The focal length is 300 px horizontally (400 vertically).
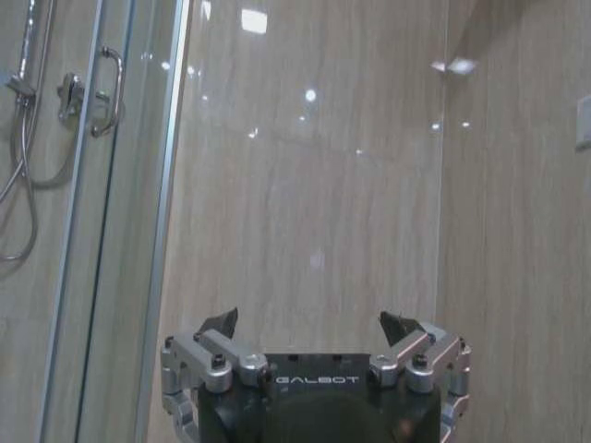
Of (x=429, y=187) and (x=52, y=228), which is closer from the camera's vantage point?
(x=52, y=228)

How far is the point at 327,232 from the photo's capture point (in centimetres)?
112.2

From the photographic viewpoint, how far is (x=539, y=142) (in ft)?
2.708

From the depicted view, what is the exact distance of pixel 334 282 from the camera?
1.105m

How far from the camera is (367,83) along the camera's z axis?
1.143 meters

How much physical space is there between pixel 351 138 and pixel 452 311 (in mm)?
619

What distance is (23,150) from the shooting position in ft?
3.008

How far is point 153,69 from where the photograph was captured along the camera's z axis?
97.8 centimetres

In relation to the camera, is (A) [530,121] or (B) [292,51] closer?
(A) [530,121]

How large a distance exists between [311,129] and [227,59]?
1.182 feet

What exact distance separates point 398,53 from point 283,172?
58.6cm

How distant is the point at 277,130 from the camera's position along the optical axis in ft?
3.482

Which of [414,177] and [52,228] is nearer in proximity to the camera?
[52,228]

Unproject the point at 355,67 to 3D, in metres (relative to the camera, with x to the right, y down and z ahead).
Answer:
(0.216, -0.459, 1.145)

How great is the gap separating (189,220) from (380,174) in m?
0.725

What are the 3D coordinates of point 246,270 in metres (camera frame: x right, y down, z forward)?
(-0.188, 0.118, 1.066)

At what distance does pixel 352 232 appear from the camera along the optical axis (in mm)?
1136

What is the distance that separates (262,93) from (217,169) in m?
0.262

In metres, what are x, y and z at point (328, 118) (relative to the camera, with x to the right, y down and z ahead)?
(0.107, -0.296, 1.088)

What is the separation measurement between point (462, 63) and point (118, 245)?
134.8cm

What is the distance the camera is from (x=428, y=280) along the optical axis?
1153 mm
